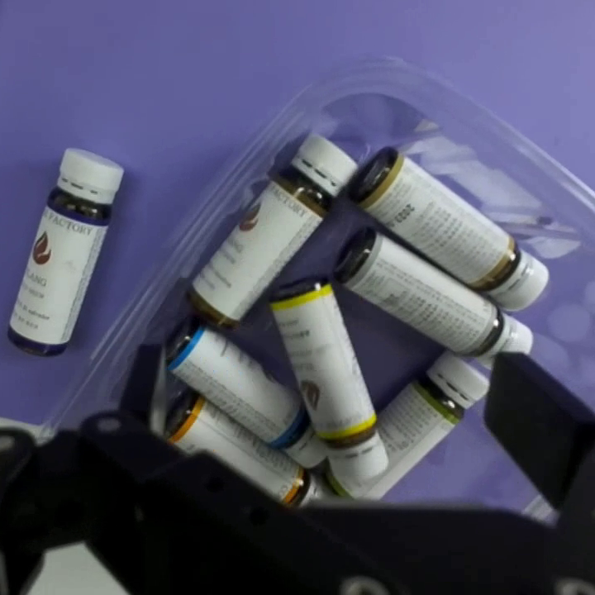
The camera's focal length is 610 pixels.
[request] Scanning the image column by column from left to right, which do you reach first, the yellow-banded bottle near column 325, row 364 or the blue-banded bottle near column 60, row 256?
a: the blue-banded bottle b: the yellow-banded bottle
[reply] a: the blue-banded bottle
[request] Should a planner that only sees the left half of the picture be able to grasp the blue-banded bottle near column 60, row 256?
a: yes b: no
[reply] a: yes
